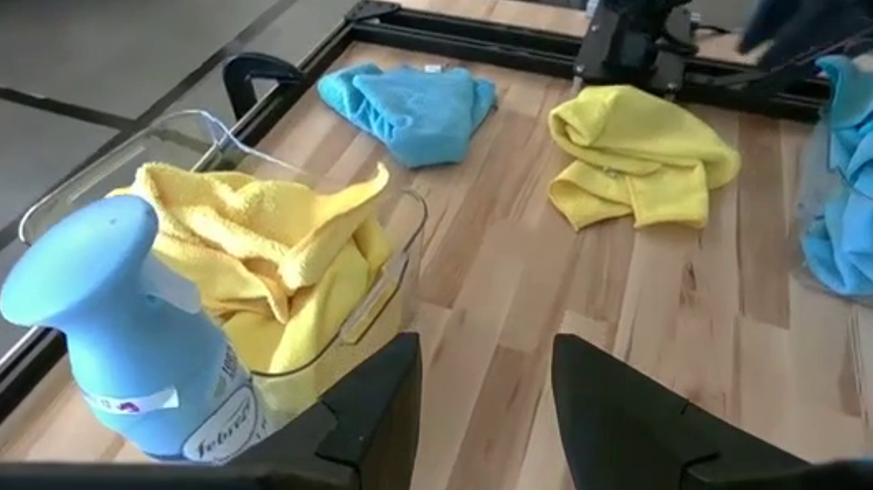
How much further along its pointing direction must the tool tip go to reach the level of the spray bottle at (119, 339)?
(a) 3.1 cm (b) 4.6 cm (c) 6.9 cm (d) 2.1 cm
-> (c) 6.9 cm
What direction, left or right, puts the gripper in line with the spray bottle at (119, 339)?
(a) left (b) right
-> (a) left
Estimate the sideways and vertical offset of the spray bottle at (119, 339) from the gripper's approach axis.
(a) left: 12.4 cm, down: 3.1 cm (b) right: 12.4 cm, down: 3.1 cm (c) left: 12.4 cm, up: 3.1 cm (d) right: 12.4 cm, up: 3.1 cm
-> (a) left: 12.4 cm, down: 3.1 cm
